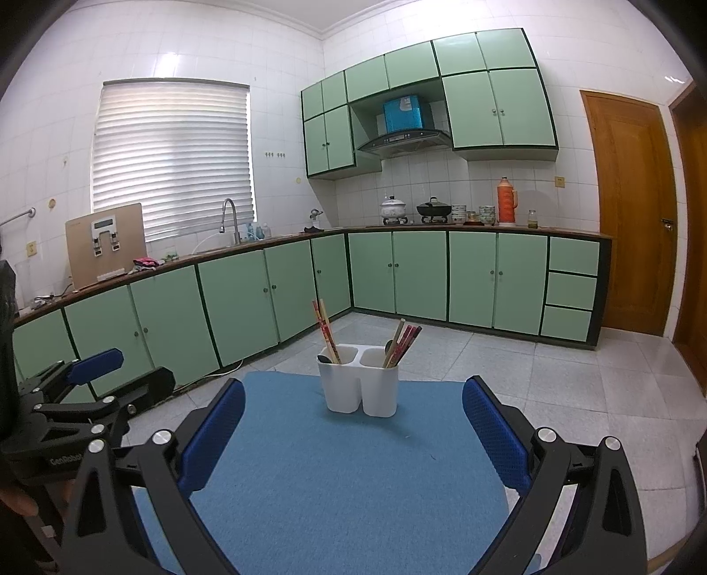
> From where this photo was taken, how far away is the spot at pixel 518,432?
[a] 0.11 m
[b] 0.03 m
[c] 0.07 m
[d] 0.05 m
c
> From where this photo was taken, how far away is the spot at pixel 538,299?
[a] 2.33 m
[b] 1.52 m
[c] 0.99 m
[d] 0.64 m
b
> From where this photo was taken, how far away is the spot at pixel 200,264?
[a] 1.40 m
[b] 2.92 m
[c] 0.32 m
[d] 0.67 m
a
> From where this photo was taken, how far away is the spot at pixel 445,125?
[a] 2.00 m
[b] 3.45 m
a
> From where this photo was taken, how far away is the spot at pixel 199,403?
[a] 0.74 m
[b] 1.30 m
b
